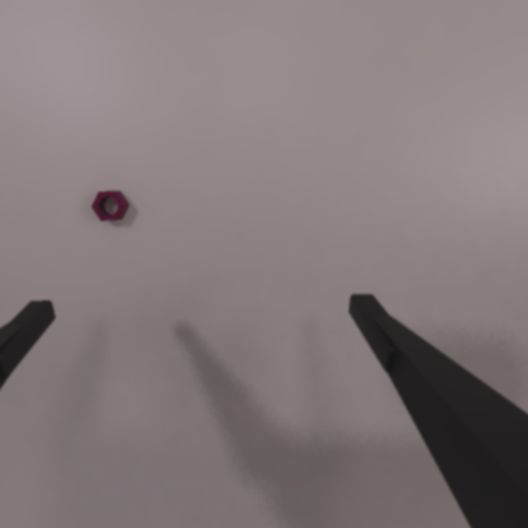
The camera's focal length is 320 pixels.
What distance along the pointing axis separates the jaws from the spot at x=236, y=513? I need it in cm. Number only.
2.3
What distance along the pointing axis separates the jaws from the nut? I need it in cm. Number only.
7.0
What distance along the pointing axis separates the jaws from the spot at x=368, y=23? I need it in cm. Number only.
9.5
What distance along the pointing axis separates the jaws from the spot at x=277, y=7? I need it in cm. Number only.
9.9
